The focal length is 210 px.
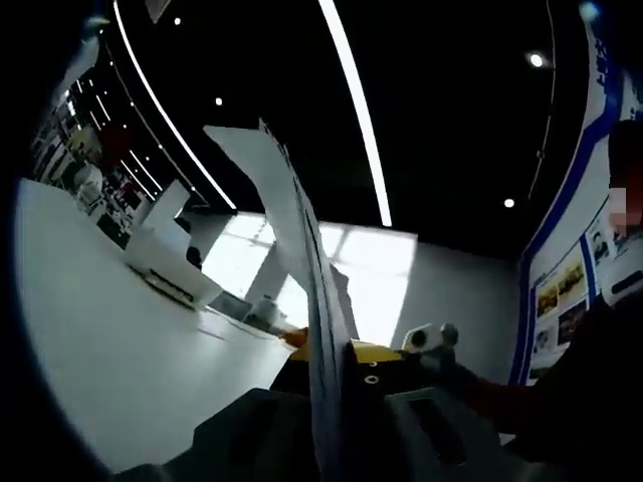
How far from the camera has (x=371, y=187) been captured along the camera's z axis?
9.534ft

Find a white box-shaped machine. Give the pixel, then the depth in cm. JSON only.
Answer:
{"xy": [161, 251], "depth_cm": 53.2}

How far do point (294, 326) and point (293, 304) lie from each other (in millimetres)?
333

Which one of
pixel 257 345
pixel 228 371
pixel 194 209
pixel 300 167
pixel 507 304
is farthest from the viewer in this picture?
pixel 194 209

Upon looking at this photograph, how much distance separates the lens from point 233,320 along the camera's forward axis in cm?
107.5

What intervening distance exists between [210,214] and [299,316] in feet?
13.217

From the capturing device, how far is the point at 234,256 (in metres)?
3.720

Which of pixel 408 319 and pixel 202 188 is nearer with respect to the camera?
pixel 408 319

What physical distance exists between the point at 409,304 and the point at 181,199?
5.603 m

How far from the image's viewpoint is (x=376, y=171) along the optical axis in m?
2.103

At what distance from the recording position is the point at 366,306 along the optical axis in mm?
2579

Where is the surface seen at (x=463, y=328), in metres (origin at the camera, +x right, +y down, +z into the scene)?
(1.432, 1.013, 1.988)

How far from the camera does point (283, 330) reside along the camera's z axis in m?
2.520

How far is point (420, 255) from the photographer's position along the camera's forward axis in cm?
273.1

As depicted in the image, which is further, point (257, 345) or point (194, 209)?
point (194, 209)

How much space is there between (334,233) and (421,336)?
10.410ft

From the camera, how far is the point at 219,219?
15.205 ft

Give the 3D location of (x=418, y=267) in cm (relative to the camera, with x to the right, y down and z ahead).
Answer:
(103.9, 35.0, 264.2)

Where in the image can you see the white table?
[101,330]
